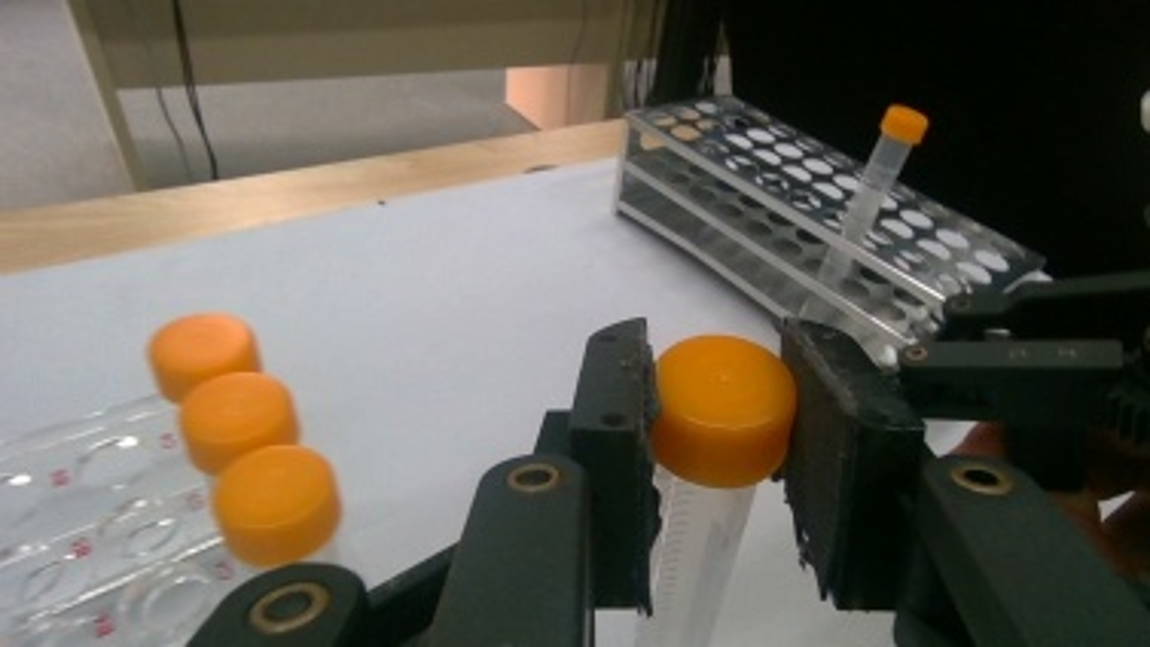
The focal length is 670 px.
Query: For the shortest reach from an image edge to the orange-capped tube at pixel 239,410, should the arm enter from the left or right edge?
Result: left
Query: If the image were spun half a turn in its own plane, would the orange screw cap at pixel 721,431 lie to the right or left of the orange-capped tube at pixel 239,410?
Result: left
